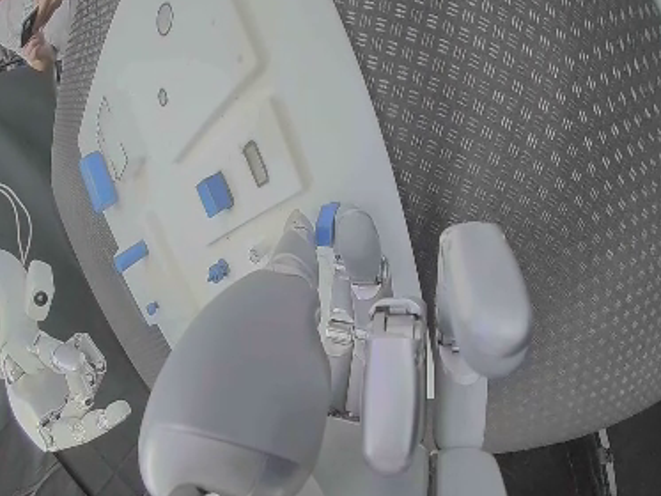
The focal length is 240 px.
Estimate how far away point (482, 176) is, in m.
0.103
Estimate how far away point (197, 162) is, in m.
0.167
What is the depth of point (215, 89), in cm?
13.4
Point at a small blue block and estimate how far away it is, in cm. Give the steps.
Pixel: (217, 195)
Edges: (206, 178), (222, 209)
Size in pixels = √((222 − 206)² + (209 − 178)²) = 35 px
Actual size ≈ 2.0 cm
Distance = focal length × actual size / size in pixels = 240 × 2.0 / 35 = 13.7 cm
